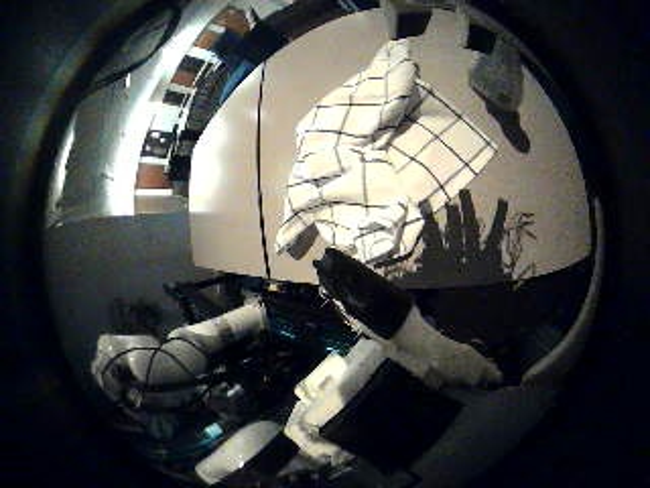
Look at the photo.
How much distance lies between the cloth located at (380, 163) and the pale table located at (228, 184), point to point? 505 mm.
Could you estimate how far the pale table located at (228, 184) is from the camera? 456 mm.
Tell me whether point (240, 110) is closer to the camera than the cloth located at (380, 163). No.
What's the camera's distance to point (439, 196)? 169 mm.
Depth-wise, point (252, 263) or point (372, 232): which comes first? Point (372, 232).
